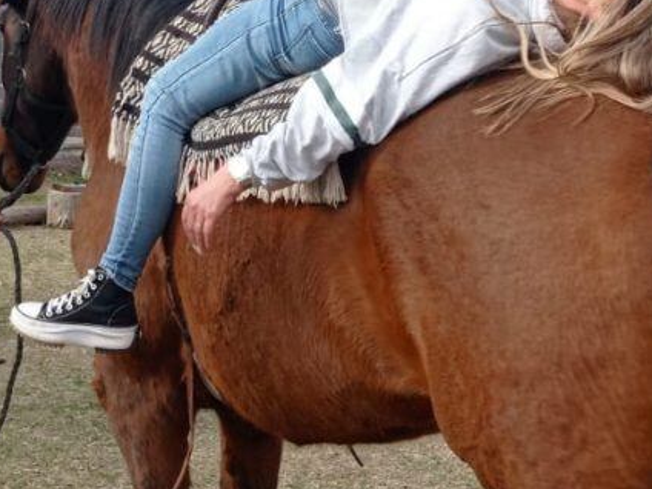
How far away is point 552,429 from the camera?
2.33 m

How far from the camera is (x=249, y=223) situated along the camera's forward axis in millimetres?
2955

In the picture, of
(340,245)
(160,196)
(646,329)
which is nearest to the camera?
(646,329)

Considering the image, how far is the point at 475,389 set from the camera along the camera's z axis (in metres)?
2.43

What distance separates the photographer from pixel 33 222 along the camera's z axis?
15.2m

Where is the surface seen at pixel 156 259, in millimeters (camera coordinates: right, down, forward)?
(-397, 34, 3433)

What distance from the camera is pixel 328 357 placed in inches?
112

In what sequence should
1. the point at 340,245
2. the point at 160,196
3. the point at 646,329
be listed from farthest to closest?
the point at 160,196 → the point at 340,245 → the point at 646,329

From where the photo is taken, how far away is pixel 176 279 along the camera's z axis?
10.9 ft

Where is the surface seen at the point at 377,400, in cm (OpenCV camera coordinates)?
(10, 30, 282)

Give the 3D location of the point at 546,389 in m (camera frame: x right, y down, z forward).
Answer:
(0.34, 0.23, 2.33)

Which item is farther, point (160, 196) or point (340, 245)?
point (160, 196)

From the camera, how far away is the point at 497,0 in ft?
8.82

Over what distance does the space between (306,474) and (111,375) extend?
9.82 feet

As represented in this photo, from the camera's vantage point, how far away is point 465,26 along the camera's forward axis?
2660 millimetres

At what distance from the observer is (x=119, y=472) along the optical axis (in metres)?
6.56

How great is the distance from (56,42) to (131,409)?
1177mm

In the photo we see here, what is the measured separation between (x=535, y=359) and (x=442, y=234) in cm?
29

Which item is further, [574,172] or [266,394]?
[266,394]

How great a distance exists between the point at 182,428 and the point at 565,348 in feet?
5.25

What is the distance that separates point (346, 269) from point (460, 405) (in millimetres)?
402

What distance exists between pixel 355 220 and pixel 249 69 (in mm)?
612
